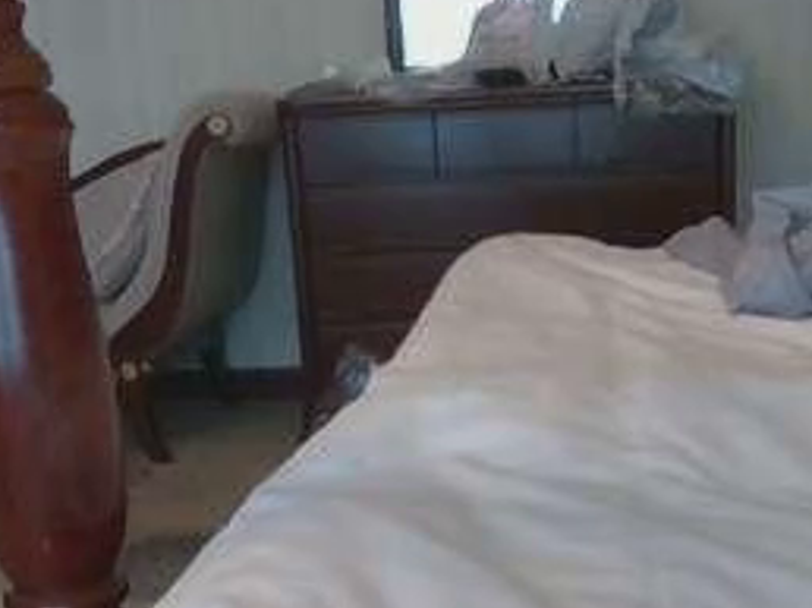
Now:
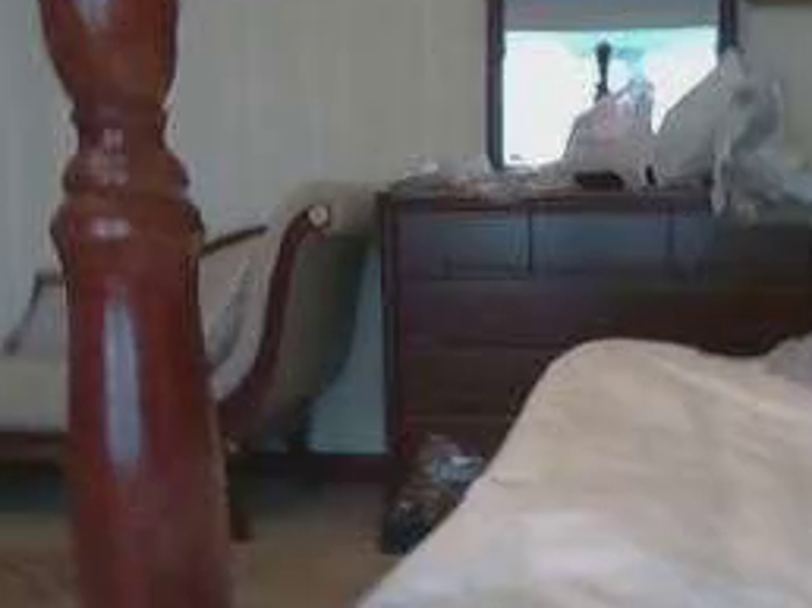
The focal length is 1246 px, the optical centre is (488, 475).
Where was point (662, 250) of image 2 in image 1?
[568, 146]
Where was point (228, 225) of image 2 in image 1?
[125, 142]
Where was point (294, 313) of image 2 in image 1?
[198, 227]
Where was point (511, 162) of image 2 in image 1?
[412, 64]
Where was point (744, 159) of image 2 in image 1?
[644, 48]
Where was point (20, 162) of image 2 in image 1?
out of view
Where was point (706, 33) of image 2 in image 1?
out of view
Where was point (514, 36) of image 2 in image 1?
out of view
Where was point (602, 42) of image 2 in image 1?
out of view
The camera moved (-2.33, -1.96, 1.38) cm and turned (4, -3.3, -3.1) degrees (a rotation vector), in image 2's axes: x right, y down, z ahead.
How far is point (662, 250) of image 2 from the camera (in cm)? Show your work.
Same point in image 1: (568, 146)
Lens distortion: small
Without the rotation = (568, 146) rotated by (-4, 3.3, 3.1) degrees = (654, 243)
Parallax in x = 654 − 662 = -8 px, too small to triangulate
Estimated depth ≈ 312.0 cm
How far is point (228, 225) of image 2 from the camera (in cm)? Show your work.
Same point in image 1: (125, 142)
Lens distortion: small
Without the rotation = (125, 142) rotated by (-4, 3.3, 3.1) degrees = (222, 221)
Parallax in x = 222 − 228 = -6 px, too small to triangulate
Estimated depth ≈ 374.0 cm
